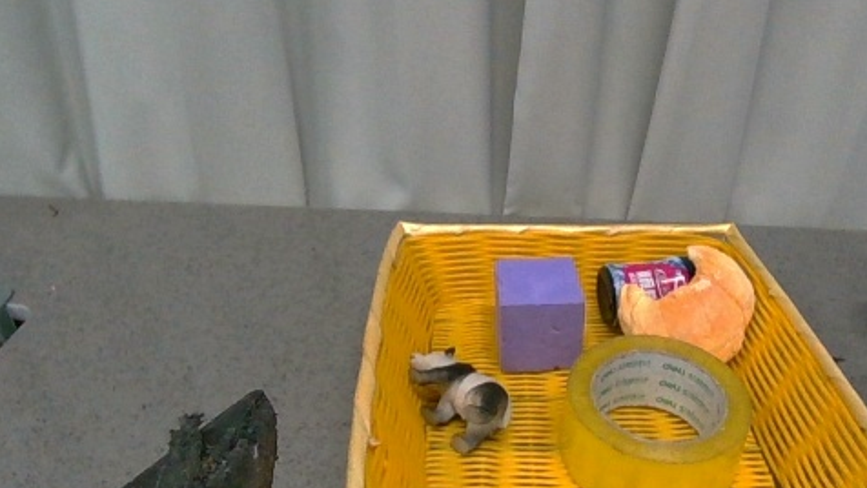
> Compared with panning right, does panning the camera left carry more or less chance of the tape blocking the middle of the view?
Less
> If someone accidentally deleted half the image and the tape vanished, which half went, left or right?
Right
